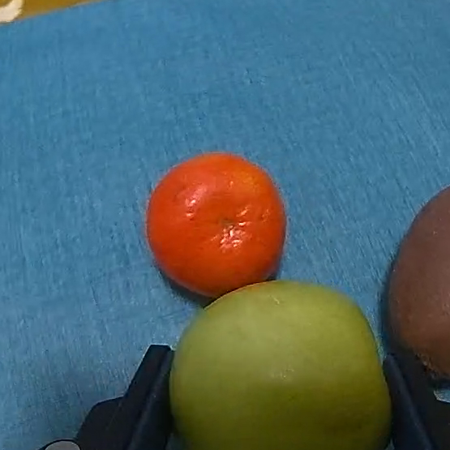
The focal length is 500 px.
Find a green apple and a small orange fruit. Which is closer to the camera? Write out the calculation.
Green apple: pixel (278, 392), depth: about 8.9 cm
Small orange fruit: pixel (215, 216), depth: about 12.3 cm
Compare the depths: 8.9 < 12.3
Closer: green apple
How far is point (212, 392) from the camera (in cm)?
8.9
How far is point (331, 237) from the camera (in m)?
0.161
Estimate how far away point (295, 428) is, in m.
0.090
